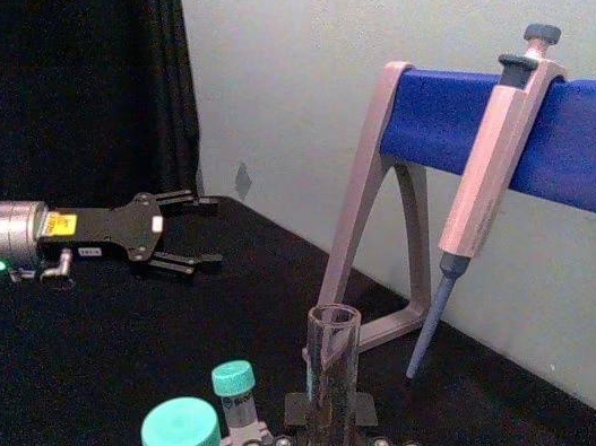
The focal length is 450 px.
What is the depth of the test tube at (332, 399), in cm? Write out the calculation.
Actual size ≈ 1.5 cm
Edge pixels: (309, 399), (355, 400)
Apparent size = √((355 − 309)² + (400 − 399)²) = 46 px
Depth = focal length × actual size ÷ apparent size = 450 × 1.5 ÷ 46 = 14.7 cm
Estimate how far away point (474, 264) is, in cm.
46.4
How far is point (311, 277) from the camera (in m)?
0.604
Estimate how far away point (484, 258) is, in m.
0.452
